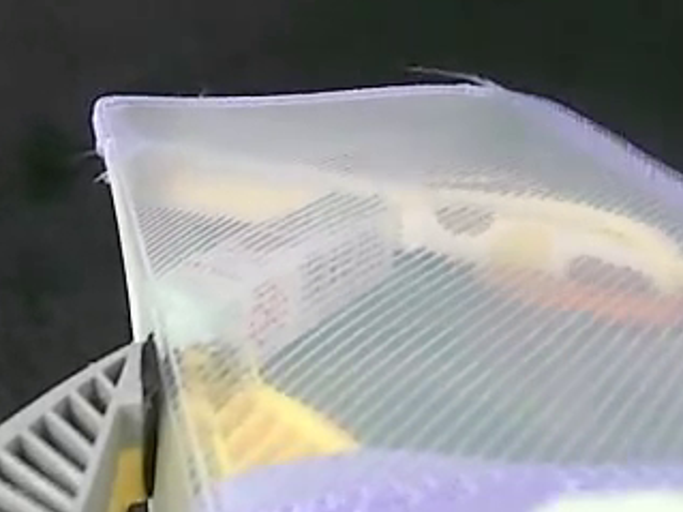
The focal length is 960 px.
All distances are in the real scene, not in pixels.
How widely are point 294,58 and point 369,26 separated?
0.028 m

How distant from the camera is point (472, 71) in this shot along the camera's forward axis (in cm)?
32.7

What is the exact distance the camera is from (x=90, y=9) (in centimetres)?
31.9

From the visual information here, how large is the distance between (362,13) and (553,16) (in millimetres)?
65

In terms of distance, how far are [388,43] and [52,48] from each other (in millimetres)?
113

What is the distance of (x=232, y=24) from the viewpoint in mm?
322

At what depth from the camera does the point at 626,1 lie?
335mm

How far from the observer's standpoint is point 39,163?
31.1 centimetres

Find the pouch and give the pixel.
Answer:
(457, 333)

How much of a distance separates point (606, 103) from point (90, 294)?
0.597ft

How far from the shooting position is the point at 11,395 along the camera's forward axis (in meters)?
0.298

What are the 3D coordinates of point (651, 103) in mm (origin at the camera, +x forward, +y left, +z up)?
(330, -104, 51)

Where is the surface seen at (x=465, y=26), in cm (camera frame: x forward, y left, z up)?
(32.9, -4.2, 7.8)

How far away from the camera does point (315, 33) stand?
0.325m

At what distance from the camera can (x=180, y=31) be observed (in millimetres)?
320
